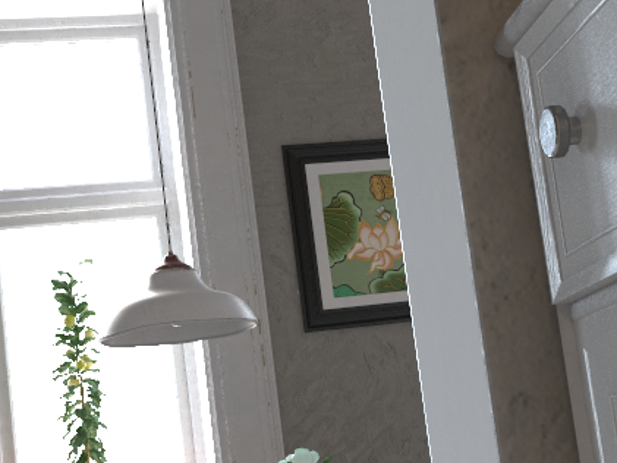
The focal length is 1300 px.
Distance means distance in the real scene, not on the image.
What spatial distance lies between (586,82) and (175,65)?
3708mm

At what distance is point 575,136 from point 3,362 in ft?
12.9

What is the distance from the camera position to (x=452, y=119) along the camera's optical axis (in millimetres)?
784

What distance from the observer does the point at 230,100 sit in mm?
4273

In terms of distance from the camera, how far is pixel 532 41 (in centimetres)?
73

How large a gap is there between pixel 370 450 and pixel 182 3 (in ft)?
5.12

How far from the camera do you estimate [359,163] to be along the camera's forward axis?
431 cm

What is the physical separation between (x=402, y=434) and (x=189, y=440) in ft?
2.48

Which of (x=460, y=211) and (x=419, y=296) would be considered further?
(x=419, y=296)

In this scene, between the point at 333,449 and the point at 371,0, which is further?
the point at 333,449

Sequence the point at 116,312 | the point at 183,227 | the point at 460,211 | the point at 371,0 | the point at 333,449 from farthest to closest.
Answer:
1. the point at 183,227
2. the point at 333,449
3. the point at 116,312
4. the point at 371,0
5. the point at 460,211

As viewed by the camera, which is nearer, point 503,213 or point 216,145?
point 503,213

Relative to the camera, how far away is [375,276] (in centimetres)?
424

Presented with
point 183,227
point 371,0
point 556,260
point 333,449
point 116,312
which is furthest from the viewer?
point 183,227

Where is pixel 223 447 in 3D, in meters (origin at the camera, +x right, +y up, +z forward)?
(-0.26, -0.66, 4.04)

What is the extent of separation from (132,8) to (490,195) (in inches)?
158

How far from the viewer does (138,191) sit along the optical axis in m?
4.58

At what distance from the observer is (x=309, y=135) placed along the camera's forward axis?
14.2ft

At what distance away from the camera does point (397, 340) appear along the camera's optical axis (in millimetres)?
4209

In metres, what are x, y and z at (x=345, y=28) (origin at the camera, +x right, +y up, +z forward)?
(0.13, 0.68, 4.42)

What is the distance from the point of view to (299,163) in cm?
428

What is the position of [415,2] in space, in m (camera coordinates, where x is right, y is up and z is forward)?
(0.07, 0.15, 0.84)

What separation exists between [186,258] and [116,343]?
3.81 feet
